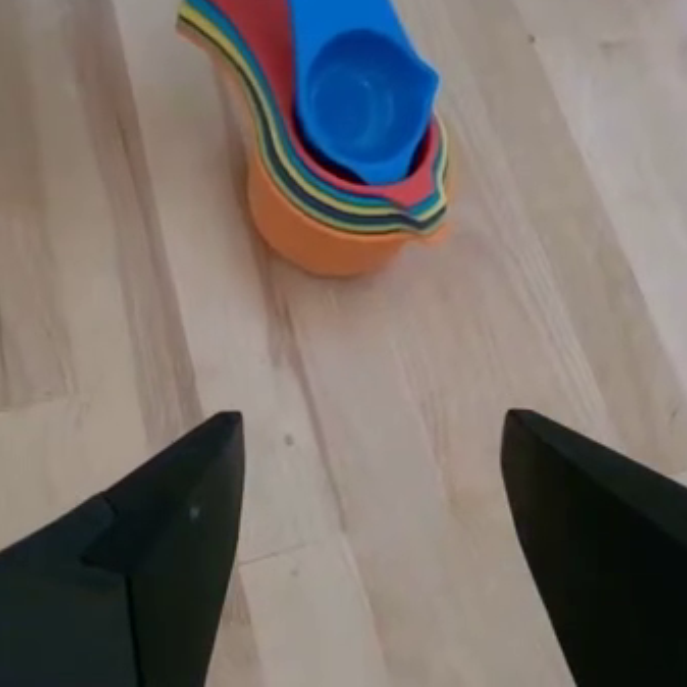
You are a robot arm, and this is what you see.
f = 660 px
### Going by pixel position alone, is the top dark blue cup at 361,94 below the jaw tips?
no

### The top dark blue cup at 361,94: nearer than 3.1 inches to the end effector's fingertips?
no

